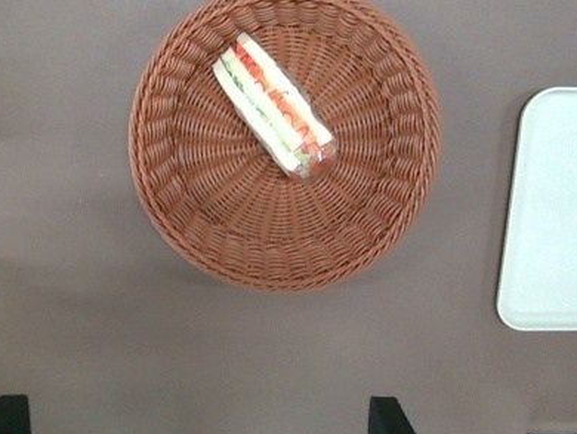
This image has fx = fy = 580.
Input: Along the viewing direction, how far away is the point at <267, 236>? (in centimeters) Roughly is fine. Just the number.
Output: 61
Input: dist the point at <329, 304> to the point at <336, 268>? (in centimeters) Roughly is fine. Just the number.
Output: 7
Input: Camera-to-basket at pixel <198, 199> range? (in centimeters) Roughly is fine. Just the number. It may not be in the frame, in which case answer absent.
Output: 59
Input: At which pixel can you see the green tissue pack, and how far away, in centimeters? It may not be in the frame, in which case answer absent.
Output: absent
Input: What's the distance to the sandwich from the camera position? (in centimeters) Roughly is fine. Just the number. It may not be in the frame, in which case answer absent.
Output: 49
